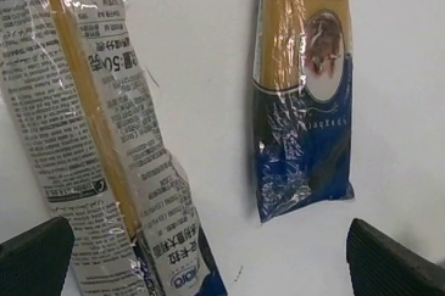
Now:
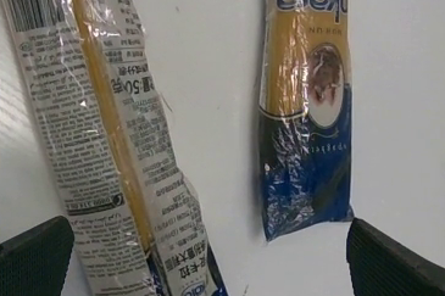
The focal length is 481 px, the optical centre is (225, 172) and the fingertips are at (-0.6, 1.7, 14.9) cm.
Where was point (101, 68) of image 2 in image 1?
[77, 44]
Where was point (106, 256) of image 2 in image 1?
[90, 244]
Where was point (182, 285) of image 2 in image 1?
[171, 271]
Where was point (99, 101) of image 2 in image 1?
[76, 80]
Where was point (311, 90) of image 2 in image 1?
[309, 62]
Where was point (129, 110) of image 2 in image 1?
[110, 89]
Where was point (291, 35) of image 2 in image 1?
[288, 2]
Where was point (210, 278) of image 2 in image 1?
[202, 262]
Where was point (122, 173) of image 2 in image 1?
[103, 157]
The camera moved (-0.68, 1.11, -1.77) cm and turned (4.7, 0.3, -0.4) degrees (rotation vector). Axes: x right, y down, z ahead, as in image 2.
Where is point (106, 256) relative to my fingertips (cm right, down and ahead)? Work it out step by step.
In image 1: (90, 244)
Lens distortion: small
Without the rotation = (90, 244) rotated by (-4.7, -0.3, 0.4) degrees = (84, 284)
Parallax in y = 284 - 256 = 28 px
Pixels from centre = 284 - 172 = 112 px
Depth = (focal length · move down - pixels from centre · move ahead) / parallax = (481 · 1.11 - 112 · (-1.77)) / 28 = (533.91 - (-198.24)) / 28 = 732.15 / 28 = 26.1 cm
Right of the camera = (x - centre x) · depth / focal length = (106 - 225) · 26.1 / 481 = -6.5 cm
Down from the camera = (y - centre y) · depth / focal length = (256 - 172) · 26.1 / 481 = 4.6 cm
Offset = (right, down, depth) - fingertips = (-6.5, 4.6, 26.1) - (-0.6, 1.7, 14.9) = (-5.9, 2.9, 11.2) cm
Between the fingers? no
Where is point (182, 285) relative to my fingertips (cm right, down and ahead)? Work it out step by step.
In image 1: (171, 271)
Lens distortion: small
Without the rotation = (171, 271) rotated by (-4.7, -0.3, 0.4) degrees = (166, 313)
Parallax in y = 313 - 285 = 28 px
Pixels from centre = 313 - 172 = 141 px
Depth = (focal length · move down - pixels from centre · move ahead) / parallax = (481 · 1.11 - 141 · (-1.77)) / 28 = (533.91 - (-249.57)) / 28 = 783.48 / 28 = 28.0 cm
Right of the camera = (x - centre x) · depth / focal length = (182 - 225) · 28.0 / 481 = -2.5 cm
Down from the camera = (y - centre y) · depth / focal length = (285 - 172) · 28.0 / 481 = 6.6 cm
Offset = (right, down, depth) - fingertips = (-2.5, 6.6, 28.0) - (-0.6, 1.7, 14.9) = (-1.9, 4.9, 13.1) cm
Between the fingers? no
